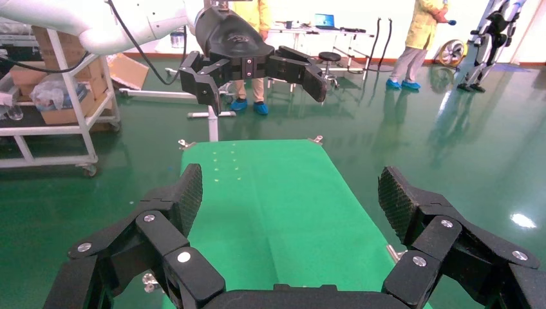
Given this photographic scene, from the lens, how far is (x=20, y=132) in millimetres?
1890

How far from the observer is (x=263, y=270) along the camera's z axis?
784 millimetres

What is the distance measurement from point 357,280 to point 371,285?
0.036m

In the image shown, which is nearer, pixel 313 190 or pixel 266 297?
pixel 266 297

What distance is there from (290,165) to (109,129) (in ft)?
7.302

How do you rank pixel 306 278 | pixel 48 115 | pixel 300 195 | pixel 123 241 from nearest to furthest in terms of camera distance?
1. pixel 123 241
2. pixel 306 278
3. pixel 300 195
4. pixel 48 115

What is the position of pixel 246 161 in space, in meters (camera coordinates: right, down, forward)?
(-0.123, 0.016, 1.243)

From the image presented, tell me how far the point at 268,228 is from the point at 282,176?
0.952 feet

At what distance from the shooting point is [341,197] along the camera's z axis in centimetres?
104.6

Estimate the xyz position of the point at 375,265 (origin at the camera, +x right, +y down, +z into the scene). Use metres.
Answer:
(0.287, 0.309, 0.800)

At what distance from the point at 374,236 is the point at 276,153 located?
58.2 centimetres

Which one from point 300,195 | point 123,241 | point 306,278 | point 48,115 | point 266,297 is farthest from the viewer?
point 48,115

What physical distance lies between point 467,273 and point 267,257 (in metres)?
0.775

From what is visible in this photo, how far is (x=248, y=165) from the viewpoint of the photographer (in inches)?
47.90

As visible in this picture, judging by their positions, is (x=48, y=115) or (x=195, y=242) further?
(x=48, y=115)

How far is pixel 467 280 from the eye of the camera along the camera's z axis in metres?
0.095

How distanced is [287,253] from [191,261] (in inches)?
31.35

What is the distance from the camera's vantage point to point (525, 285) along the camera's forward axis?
3.00 inches

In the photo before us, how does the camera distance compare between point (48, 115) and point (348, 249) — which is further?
point (48, 115)

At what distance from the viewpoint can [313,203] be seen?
1.021 metres

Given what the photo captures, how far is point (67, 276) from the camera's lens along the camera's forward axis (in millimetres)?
76

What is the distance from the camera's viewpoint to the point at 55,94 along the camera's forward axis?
1.863 m

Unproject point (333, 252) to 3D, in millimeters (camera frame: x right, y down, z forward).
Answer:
(176, 283, 839)
